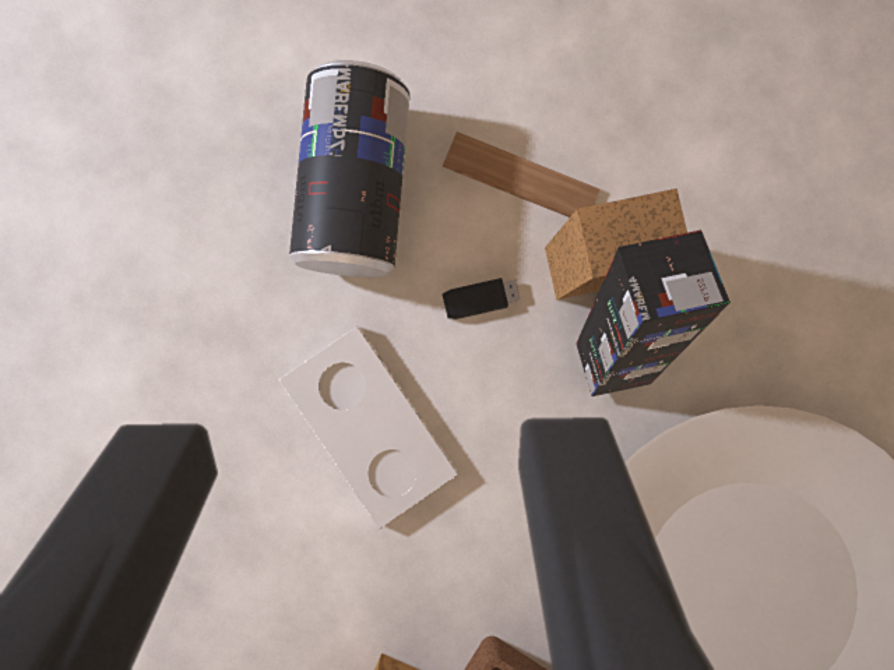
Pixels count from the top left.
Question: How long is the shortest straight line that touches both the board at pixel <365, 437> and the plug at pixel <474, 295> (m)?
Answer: 0.05m

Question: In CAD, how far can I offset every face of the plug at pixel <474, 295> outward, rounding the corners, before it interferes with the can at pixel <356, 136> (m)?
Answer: 0.04m

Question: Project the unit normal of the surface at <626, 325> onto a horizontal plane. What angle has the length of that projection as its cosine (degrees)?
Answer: 0°

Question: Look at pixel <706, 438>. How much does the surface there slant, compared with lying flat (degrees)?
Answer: 22°

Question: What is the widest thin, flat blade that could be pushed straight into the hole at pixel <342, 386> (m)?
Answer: 0.03m

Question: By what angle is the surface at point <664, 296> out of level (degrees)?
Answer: 17°

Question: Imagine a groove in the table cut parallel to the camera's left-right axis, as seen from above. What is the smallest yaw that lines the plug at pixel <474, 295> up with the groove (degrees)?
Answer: 13°

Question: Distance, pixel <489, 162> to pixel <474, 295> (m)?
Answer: 0.09m

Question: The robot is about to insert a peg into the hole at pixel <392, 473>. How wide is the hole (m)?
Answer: 0.03m

